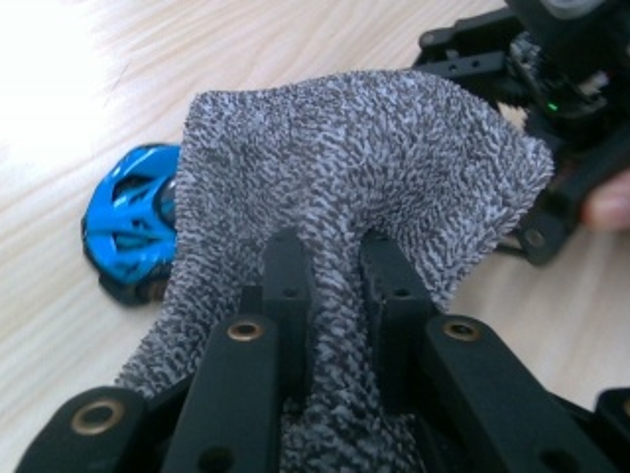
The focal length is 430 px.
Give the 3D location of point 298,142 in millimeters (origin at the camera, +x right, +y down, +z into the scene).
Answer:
(-4, -24, 109)

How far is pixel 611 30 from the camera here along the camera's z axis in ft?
0.461

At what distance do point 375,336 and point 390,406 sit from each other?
0.013 m

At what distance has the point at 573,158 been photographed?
169 millimetres

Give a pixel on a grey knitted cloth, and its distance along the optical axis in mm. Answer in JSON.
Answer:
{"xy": [351, 166], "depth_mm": 96}

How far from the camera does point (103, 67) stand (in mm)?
243

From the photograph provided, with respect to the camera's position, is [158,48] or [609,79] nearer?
[609,79]

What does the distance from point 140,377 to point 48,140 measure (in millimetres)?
176

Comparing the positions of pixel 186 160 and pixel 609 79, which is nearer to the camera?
pixel 186 160

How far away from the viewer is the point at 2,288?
167mm

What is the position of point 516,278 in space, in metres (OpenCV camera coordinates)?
(0.099, 0.021, 0.217)

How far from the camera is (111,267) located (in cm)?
16.1

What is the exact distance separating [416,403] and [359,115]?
0.064 metres

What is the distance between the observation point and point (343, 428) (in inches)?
2.93

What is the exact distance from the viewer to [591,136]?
16.7 cm

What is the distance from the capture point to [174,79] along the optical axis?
24.9cm

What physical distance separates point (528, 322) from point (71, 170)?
23.1 centimetres

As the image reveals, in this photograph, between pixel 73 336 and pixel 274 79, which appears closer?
pixel 73 336
